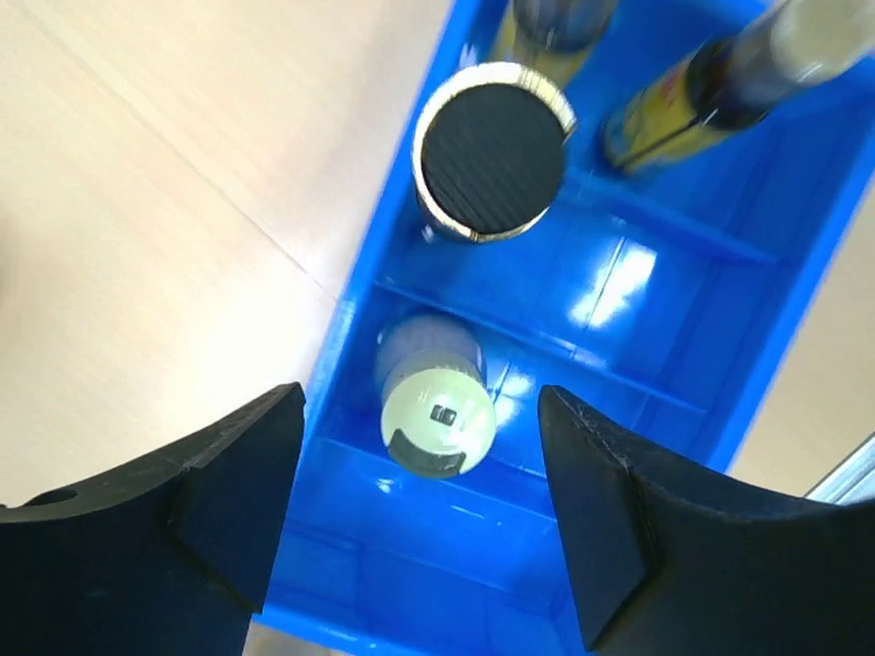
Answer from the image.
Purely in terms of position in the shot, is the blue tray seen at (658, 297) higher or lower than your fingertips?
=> higher
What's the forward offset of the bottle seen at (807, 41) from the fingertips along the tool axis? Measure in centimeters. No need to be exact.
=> 9 centimeters
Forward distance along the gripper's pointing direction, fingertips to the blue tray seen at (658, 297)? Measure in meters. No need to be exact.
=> 0.14 meters
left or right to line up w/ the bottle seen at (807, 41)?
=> right
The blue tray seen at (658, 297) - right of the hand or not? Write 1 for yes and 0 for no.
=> 1
